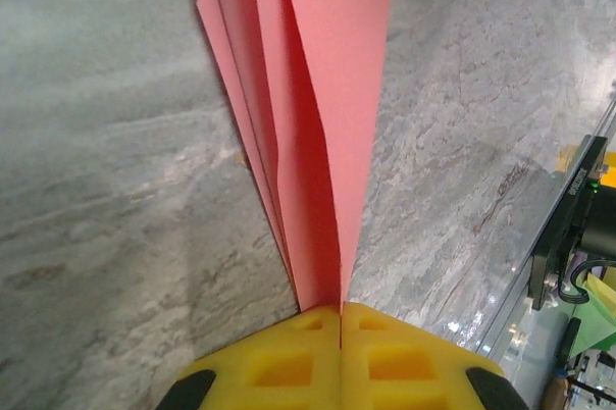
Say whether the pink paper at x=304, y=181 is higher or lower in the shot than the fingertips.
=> higher
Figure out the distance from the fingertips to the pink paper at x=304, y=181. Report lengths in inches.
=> 1.6in
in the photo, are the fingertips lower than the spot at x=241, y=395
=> no
